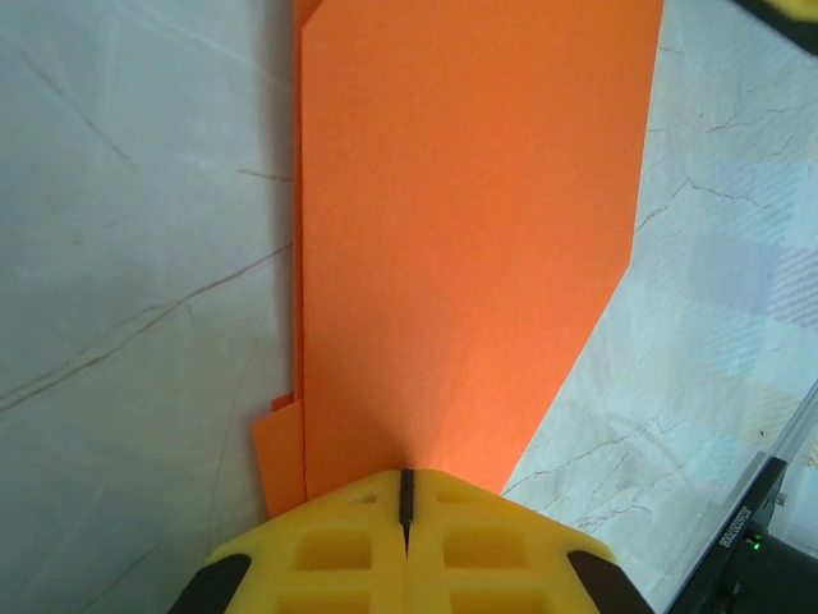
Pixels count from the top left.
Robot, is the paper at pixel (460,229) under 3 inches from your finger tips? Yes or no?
yes
